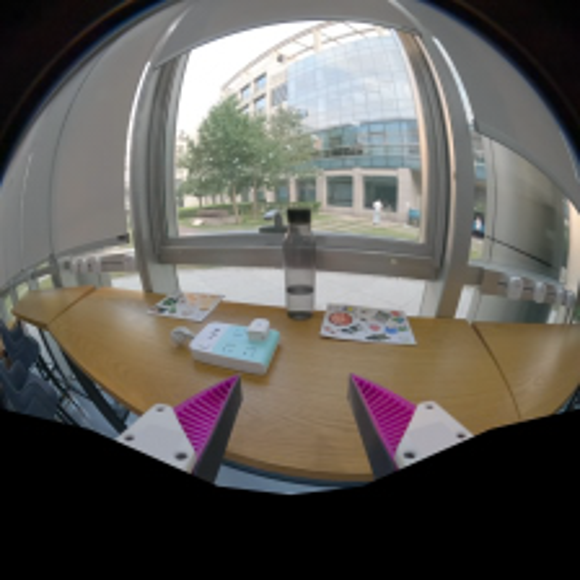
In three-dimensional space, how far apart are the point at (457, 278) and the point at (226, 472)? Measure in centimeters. about 115 cm
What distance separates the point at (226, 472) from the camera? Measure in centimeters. about 73 cm
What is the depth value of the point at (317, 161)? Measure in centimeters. about 55 cm
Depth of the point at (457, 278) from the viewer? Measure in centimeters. about 45 cm
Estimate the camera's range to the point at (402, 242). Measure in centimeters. about 53 cm
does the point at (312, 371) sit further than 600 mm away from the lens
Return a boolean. false
